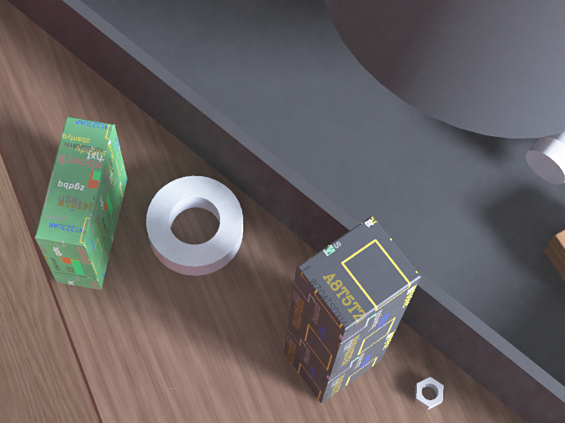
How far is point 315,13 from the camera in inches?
32.01

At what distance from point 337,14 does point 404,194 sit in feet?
0.469

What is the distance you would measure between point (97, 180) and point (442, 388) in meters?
0.241

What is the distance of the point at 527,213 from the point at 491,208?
0.024m

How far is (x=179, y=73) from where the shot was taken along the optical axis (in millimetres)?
793

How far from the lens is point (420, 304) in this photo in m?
0.693

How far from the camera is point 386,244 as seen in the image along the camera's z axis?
574 millimetres

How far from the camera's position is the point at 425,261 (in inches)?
29.63

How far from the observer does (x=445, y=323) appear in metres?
0.689

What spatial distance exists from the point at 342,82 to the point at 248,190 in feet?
0.337

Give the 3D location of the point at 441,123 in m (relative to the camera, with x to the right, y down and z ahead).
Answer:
(0.106, -0.058, 0.787)

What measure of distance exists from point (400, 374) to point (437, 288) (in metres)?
0.083

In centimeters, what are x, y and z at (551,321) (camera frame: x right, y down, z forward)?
(16.9, 6.9, 74.1)

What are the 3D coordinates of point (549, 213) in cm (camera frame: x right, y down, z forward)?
(17.3, 0.1, 76.7)

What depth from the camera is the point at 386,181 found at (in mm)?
771

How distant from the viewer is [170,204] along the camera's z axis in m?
0.743

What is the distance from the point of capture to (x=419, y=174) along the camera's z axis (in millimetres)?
773
